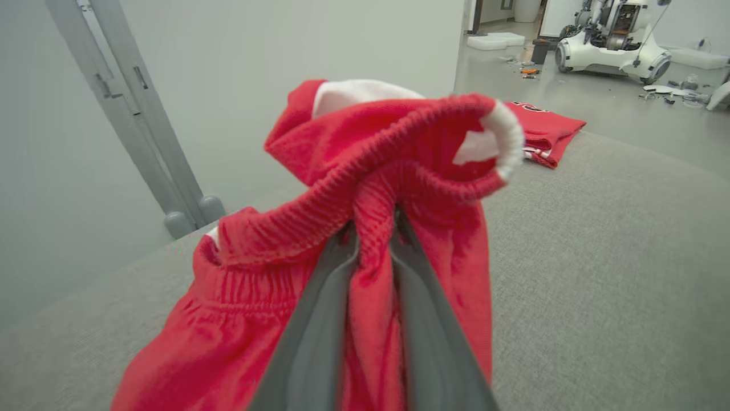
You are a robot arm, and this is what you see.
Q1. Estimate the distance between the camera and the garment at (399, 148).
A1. The garment at (399, 148) sits about 8.6 cm away.

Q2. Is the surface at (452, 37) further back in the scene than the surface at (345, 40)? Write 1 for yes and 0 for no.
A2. 1

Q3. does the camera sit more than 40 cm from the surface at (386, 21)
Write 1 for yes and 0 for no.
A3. 1

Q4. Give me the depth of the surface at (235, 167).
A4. The depth is 61.6 cm.

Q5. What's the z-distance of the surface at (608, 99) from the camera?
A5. Close to 166.3 cm.

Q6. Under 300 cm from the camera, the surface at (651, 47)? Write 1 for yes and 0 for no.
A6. 1

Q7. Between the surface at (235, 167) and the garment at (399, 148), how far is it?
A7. That's roughly 60.9 cm.

